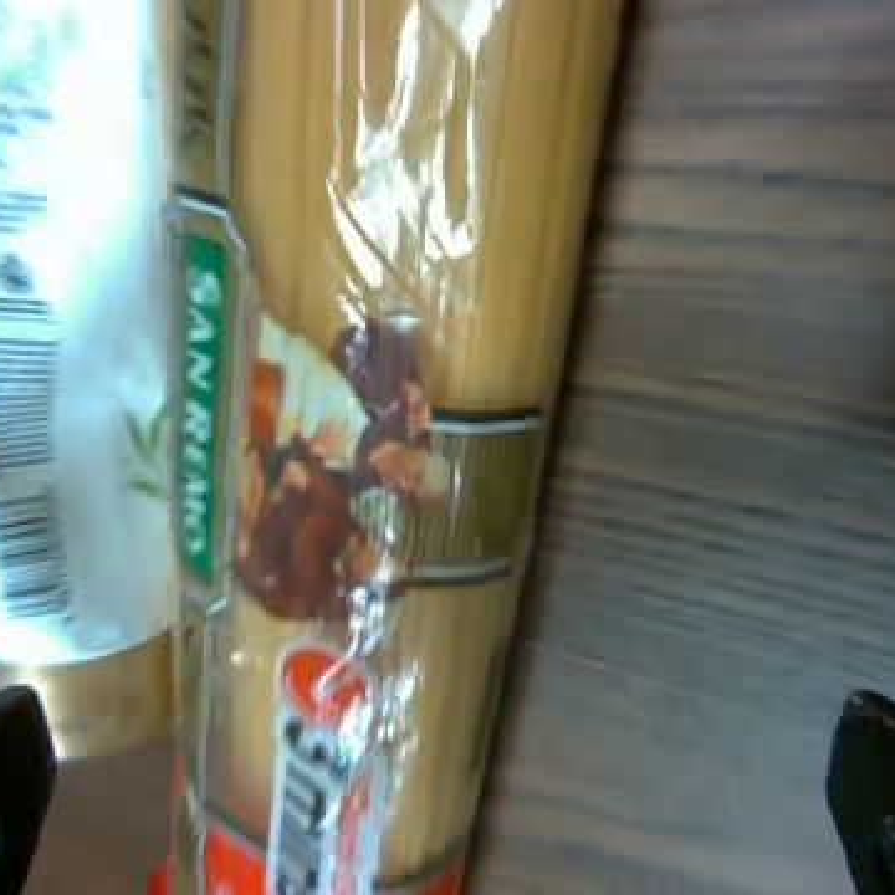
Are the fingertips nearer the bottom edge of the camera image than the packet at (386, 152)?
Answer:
Yes.
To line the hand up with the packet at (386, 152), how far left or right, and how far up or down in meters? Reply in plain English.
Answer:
Jog 0.007 m to the left and 0.061 m up.
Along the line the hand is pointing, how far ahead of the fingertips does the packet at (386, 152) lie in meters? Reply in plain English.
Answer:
Around 0.050 m forward.
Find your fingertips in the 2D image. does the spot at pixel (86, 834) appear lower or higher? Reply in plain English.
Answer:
In the 2D image, the spot at pixel (86, 834) appears lower than the fingertips.
